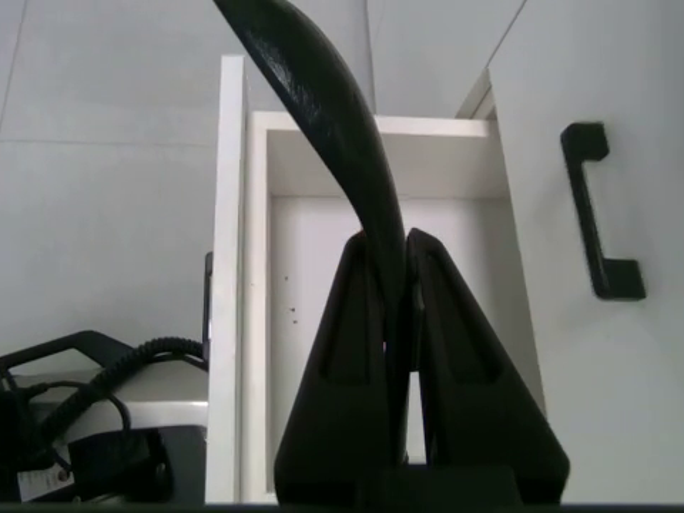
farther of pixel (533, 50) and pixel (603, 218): Pixel (533, 50).
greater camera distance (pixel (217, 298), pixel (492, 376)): Pixel (217, 298).
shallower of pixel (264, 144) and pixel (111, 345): Pixel (264, 144).
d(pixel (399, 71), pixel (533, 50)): 0.44 metres.
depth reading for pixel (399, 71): 0.75 metres.
